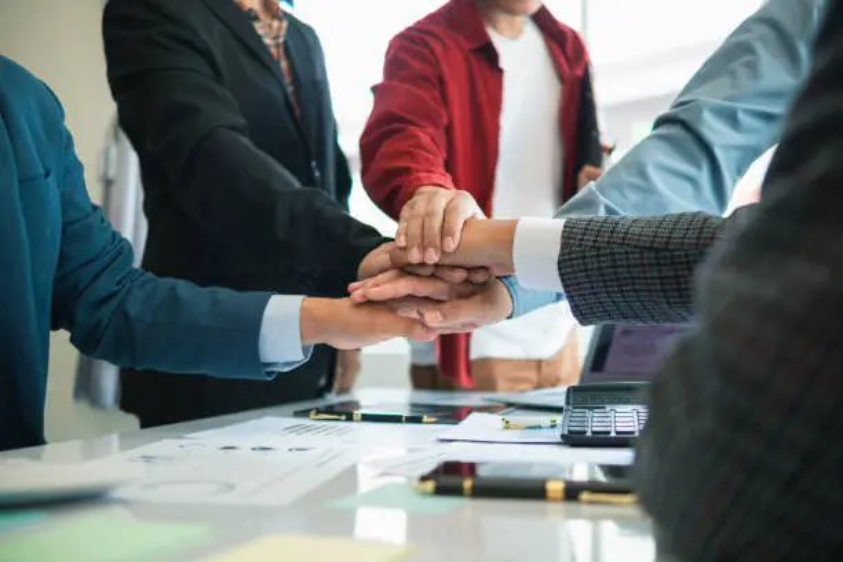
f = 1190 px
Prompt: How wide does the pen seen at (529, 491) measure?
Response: 0.5 inches

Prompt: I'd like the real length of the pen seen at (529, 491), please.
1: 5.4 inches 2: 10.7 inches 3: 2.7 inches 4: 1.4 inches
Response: 1

